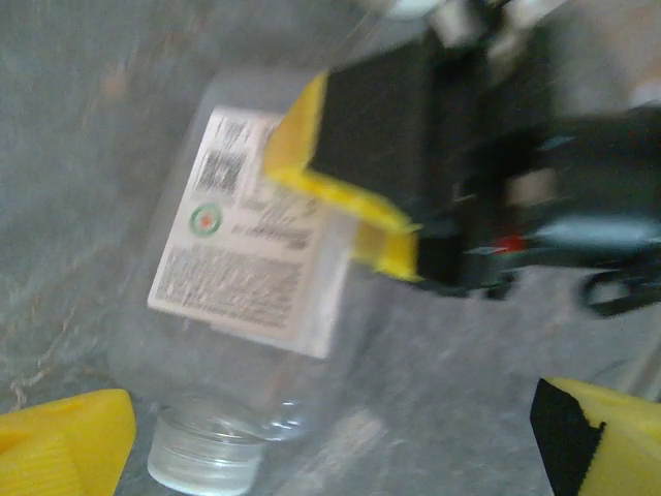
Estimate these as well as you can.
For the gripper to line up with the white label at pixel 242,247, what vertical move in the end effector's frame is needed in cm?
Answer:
Up by 0.7cm
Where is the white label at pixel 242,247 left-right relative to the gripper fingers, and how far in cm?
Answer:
Left by 3.3cm
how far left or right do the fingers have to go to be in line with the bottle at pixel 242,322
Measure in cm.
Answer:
Left by 3.2cm
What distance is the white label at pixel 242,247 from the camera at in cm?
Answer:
15.1cm
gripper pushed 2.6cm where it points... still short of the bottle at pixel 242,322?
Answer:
Yes
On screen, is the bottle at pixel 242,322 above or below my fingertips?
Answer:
Above
